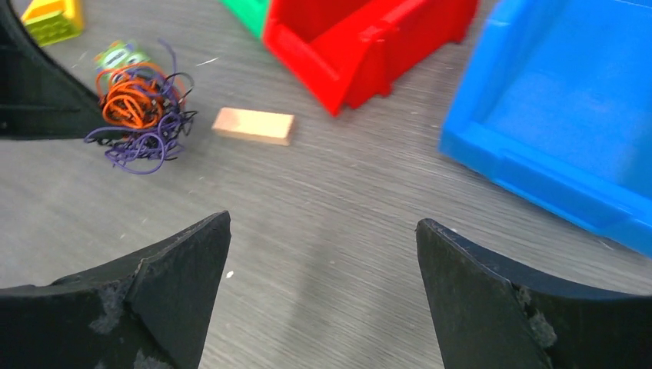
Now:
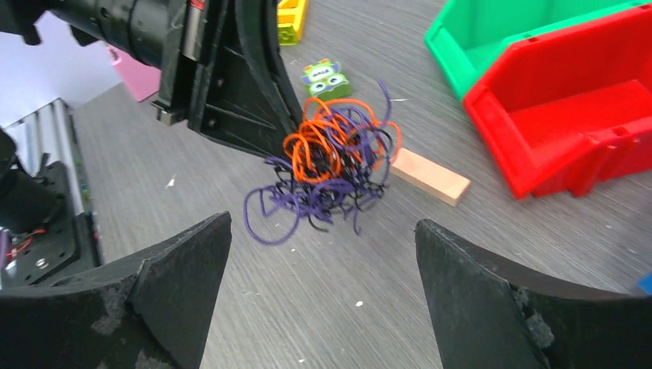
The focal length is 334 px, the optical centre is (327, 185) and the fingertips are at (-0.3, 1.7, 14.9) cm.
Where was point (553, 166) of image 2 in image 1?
[347, 74]
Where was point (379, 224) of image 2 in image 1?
[226, 190]
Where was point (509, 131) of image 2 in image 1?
[306, 55]
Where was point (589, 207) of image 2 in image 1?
[397, 102]
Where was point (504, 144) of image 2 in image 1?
[305, 69]
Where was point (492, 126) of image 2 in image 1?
[291, 56]
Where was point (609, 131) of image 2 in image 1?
[372, 26]
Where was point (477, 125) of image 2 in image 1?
[280, 59]
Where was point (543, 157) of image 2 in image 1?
[340, 70]
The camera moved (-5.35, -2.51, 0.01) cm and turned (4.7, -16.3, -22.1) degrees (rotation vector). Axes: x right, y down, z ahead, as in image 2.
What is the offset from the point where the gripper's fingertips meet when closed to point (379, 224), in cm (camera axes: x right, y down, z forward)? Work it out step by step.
Same point in image 1: (226, 190)
Lens distortion: small
Corrected for the turn = (226, 190) rotated by (-4.7, 16.3, 22.1) degrees = (322, 197)
Shift in x = 322 - 379 = -57 px
Pixels from centre = 322 - 327 = -5 px
Depth = (focal length × move right - pixels from centre × move ahead) / shift = (334 × (-5.35) - (-5) × 0.01) / (-57) = (-1786.9 - (-0.05)) / (-57) = -1786.85 / (-57) = 31.3 cm
Right of the camera = (x - centre x) × depth / focal length = (379 - 327) × 31.3 / 334 = 4.9 cm
Down from the camera = (y - centre y) × depth / focal length = (224 - 185) × 31.3 / 334 = 3.7 cm
Offset = (right, down, depth) - fingertips = (4.9, 3.7, 31.3) - (-0.3, 1.7, 14.9) = (5.2, 2.0, 16.4) cm
If I closed now, would that point be between the fingertips? no
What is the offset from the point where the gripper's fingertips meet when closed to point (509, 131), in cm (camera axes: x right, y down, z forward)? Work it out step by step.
Same point in image 1: (306, 55)
Lens distortion: small
Corrected for the turn = (306, 55) rotated by (-4.7, 16.3, 22.1) degrees = (446, 100)
Shift in x = 446 - 509 = -63 px
Pixels from centre = 446 - 327 = 119 px
Depth = (focal length × move right - pixels from centre × move ahead) / shift = (334 × (-5.35) - 119 × 0.01) / (-63) = (-1786.9 - 1.19) / (-63) = -1788.09 / (-63) = 28.4 cm
Right of the camera ≈ 15.6 cm
Down from the camera ≈ -4.7 cm
Offset = (right, down, depth) - fingertips = (15.6, -4.7, 28.4) - (-0.3, 1.7, 14.9) = (15.9, -6.4, 13.5) cm
If I closed now, would that point be between the fingertips? no
